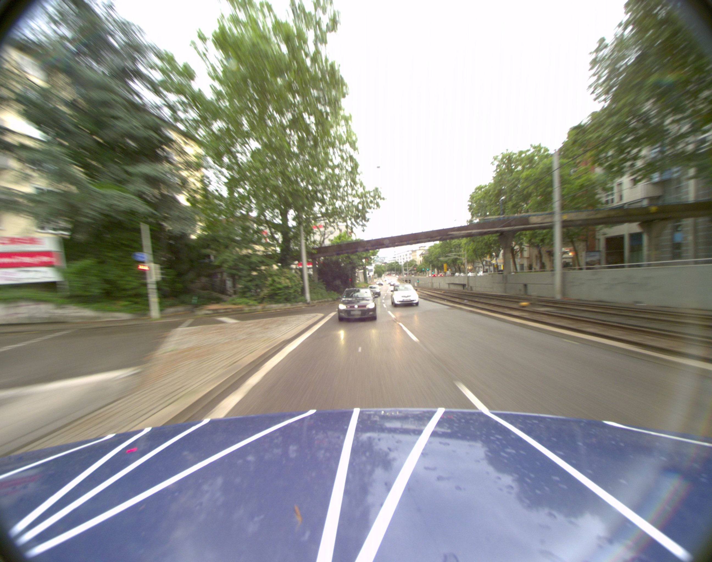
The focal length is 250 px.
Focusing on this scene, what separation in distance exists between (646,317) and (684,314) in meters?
1.08

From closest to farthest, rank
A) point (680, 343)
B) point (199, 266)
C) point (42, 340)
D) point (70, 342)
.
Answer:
point (680, 343) < point (70, 342) < point (42, 340) < point (199, 266)

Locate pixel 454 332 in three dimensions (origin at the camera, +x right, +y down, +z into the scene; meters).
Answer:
(3.14, 1.57, 8.07)

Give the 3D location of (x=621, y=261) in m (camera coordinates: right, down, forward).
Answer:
(38.29, -3.15, 36.29)

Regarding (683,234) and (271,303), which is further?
(683,234)

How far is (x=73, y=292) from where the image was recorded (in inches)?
479

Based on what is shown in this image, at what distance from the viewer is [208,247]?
28.9 metres

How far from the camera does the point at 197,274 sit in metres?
19.9

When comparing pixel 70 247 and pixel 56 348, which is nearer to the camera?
pixel 56 348

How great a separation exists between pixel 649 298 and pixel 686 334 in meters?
5.87

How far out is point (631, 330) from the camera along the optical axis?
7.95 meters

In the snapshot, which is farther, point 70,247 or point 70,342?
point 70,247

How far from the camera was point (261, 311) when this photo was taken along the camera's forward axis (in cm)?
1662

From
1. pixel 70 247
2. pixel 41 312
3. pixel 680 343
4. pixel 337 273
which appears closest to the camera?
pixel 680 343

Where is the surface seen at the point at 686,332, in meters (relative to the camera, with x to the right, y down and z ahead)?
(9.44, 1.40, 7.17)

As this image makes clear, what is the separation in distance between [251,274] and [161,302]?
5.68 m

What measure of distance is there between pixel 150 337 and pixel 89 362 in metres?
3.22

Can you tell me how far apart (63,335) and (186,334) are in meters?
6.47

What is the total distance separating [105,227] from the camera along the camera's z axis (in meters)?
13.6

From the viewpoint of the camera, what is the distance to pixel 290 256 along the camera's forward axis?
21.7 meters

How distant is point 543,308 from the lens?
44.5ft

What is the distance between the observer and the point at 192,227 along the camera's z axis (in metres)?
14.8

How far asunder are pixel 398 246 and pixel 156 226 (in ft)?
60.5
